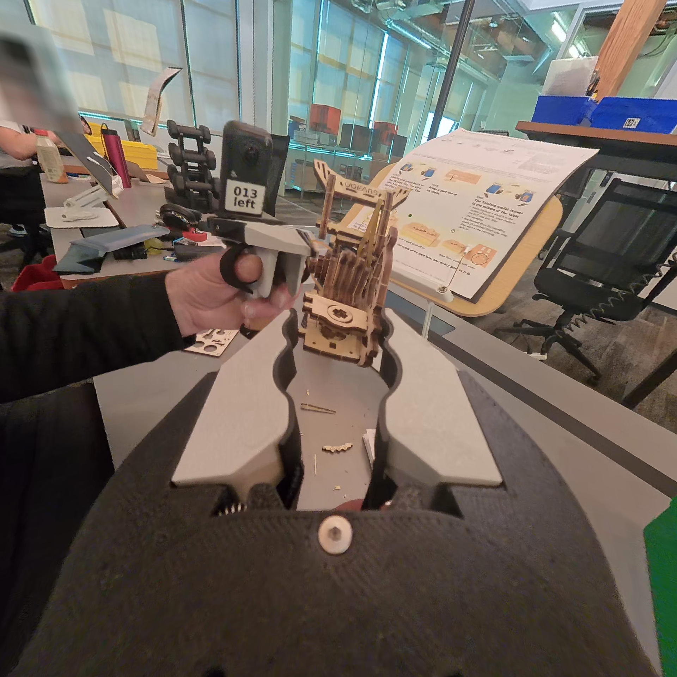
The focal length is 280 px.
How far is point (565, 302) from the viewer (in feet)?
5.430

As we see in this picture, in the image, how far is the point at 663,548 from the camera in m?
0.306

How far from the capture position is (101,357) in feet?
0.958

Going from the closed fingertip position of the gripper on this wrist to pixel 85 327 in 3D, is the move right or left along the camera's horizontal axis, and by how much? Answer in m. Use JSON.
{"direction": "left", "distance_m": 0.249}

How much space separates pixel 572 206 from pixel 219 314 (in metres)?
3.994

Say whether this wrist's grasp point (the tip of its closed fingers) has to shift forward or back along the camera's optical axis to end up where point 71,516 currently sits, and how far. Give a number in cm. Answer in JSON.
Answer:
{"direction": "forward", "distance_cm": 11.8}

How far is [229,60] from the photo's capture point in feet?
13.475

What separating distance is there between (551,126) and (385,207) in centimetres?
170.6

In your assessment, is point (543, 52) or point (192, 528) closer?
point (192, 528)

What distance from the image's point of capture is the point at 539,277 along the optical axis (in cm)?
173.4

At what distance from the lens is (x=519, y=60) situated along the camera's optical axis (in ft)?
11.093

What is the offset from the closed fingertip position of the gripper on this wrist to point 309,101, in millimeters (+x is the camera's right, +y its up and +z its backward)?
(-474, 3847, -4473)

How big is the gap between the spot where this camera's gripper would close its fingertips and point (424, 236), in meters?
0.401

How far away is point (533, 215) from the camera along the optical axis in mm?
428

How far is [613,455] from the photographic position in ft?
1.456

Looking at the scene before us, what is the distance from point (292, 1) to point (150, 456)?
19.464 feet

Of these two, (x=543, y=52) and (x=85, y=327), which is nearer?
(x=85, y=327)

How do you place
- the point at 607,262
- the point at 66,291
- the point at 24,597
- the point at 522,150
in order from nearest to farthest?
1. the point at 24,597
2. the point at 66,291
3. the point at 522,150
4. the point at 607,262

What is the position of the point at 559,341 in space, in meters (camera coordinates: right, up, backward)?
(1.458, -0.022, -1.874)

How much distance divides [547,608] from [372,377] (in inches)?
18.35

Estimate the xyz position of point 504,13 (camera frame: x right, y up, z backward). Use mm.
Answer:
(1791, 3511, -3066)

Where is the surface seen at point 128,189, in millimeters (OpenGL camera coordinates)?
(-959, 680, -1297)

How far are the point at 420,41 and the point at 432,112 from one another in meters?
1.188

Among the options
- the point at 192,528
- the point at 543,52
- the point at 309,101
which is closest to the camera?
the point at 192,528

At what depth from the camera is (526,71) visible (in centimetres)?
336.1

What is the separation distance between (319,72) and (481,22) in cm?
239.9
